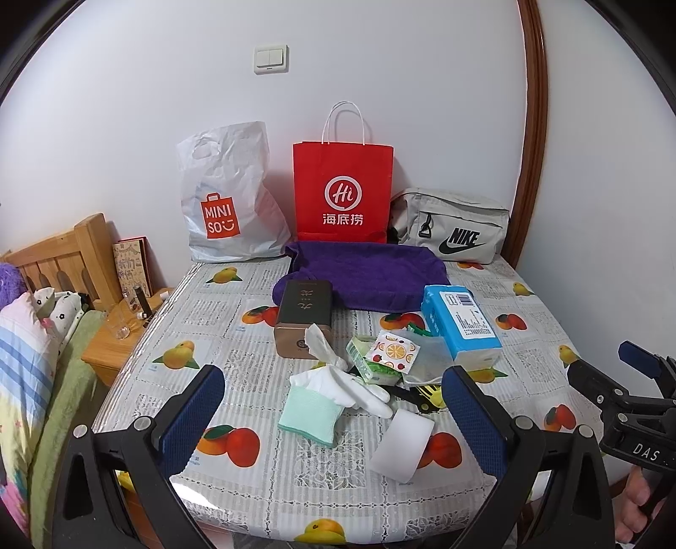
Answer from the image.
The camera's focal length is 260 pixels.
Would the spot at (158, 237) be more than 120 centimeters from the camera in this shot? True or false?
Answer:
False.
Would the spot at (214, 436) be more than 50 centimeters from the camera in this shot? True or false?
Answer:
False.
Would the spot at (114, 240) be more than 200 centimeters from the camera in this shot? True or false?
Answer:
False.
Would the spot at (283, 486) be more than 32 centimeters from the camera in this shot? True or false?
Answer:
False.
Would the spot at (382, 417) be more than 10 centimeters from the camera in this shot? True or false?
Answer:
True.
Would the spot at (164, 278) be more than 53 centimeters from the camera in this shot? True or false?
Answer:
True.
